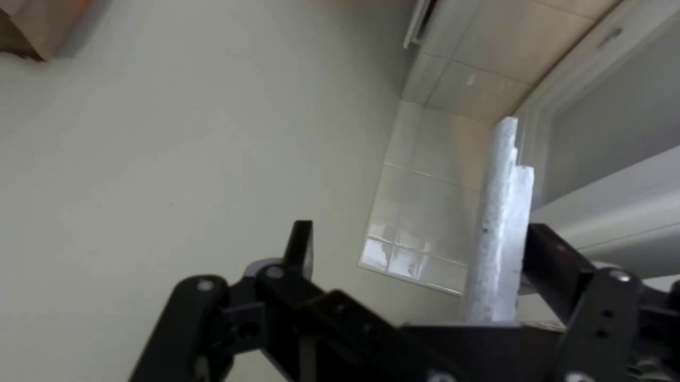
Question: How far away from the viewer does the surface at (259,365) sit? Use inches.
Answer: 24.5 inches.

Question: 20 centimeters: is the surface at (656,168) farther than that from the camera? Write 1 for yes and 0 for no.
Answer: 1

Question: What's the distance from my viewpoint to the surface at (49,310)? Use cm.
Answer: 62.7 centimeters.

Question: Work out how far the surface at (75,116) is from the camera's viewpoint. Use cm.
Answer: 73.7 centimeters.

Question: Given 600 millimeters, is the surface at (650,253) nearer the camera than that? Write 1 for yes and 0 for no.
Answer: 1

